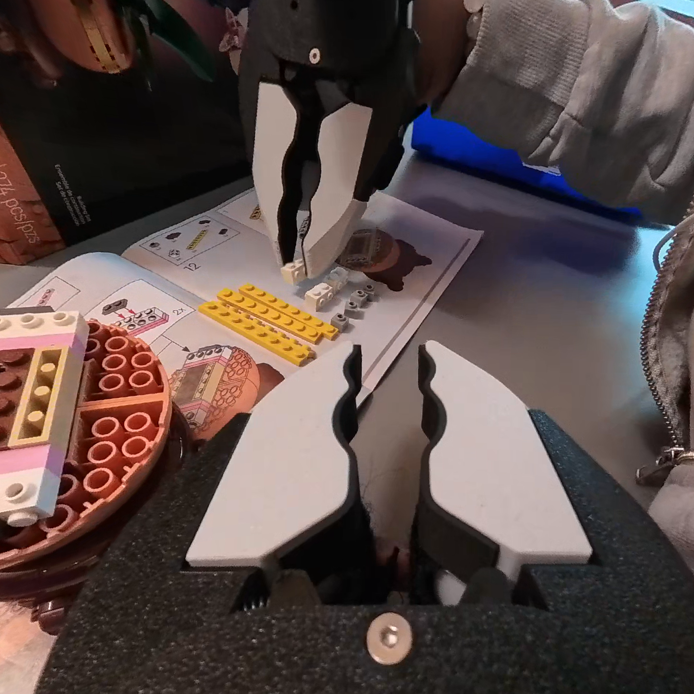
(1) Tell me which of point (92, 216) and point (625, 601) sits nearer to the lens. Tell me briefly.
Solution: Checking point (92, 216) against point (625, 601), the one with less depth is point (625, 601).
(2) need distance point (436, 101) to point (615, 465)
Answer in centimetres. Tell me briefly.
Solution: The straight-line distance between point (436, 101) and point (615, 465) is 24.1 cm.
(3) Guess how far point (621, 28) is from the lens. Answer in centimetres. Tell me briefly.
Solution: In camera coordinates, point (621, 28) has a depth of 20.4 cm.
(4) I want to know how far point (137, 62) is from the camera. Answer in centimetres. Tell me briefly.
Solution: The distance between the lens and point (137, 62) is 23.5 cm.
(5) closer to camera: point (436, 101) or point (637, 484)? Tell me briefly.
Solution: For point (436, 101) versus point (637, 484), closer to the camera is point (637, 484).
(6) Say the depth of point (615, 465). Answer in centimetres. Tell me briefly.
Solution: In camera coordinates, point (615, 465) has a depth of 18.4 cm.
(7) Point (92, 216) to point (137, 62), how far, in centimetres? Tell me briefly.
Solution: From point (92, 216) to point (137, 62) it is 8.9 cm.
